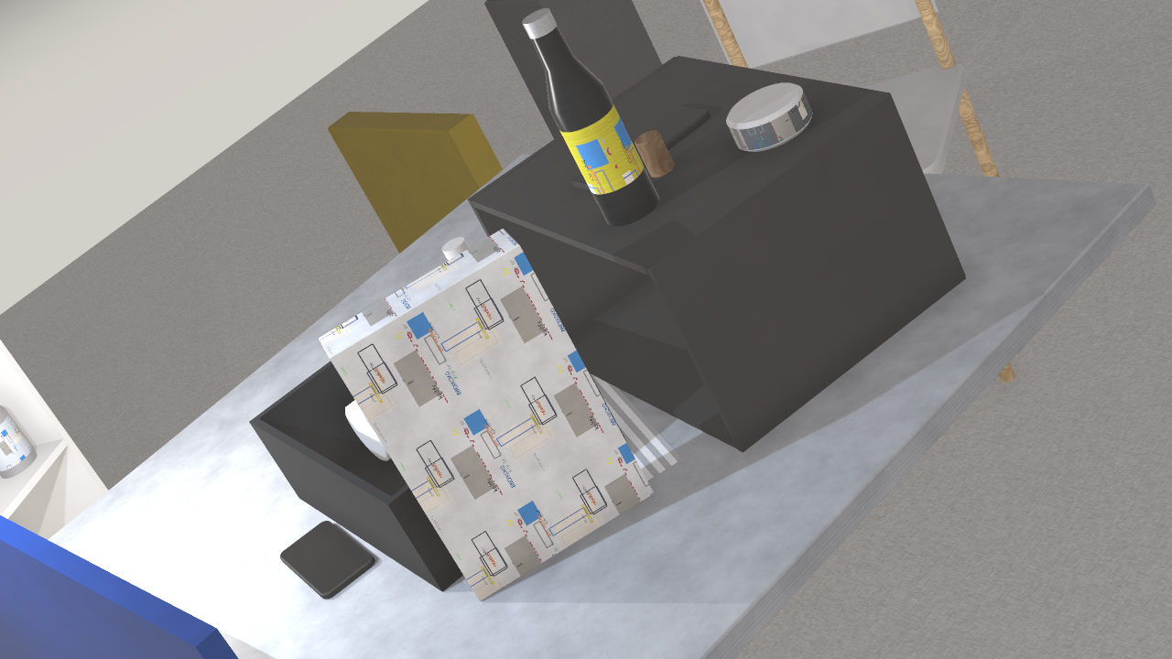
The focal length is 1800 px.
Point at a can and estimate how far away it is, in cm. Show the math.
Location: (769, 117)
Endpoints: (731, 134), (807, 99)
Apparent size = √((807 − 731)² + (134 − 99)²) = 84 px
Real size ≈ 8.4 cm
Distance from the camera = focal length × real size ÷ apparent size = 1800 × 8.4 ÷ 84 = 180.0 cm
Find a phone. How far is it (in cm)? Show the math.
Location: (327, 559)
Endpoints: (305, 582), (347, 536)
Apparent size = √((347 − 305)² + (582 − 536)²) = 62 px
Real size ≈ 7.2 cm
Distance from the camera = focal length × real size ÷ apparent size = 1800 × 7.2 ÷ 62 = 209.0 cm
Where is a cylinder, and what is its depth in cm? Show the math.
Location: (655, 154)
Endpoints: (644, 133), (664, 174)
Apparent size = √((664 − 644)² + (174 − 133)²) = 46 px
Real size ≈ 4.8 cm
Distance from the camera = focal length × real size ÷ apparent size = 1800 × 4.8 ÷ 46 = 187.8 cm
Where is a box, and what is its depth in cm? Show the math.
Location: (488, 413)
Endpoints: (412, 282), (570, 545)
Apparent size = √((570 − 412)² + (545 − 282)²) = 307 px
Real size ≈ 32.0 cm
Distance from the camera = focal length × real size ÷ apparent size = 1800 × 32.0 ÷ 307 = 187.6 cm
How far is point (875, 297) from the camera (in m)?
1.864
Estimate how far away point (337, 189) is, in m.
5.785
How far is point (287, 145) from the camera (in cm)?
640.8
